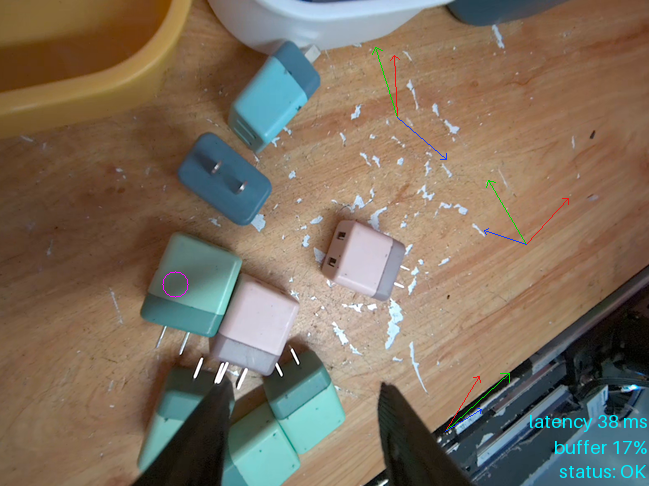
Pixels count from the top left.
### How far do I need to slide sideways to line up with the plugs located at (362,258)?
Right by 4.0 centimetres

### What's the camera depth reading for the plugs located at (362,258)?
About 18.3 centimetres

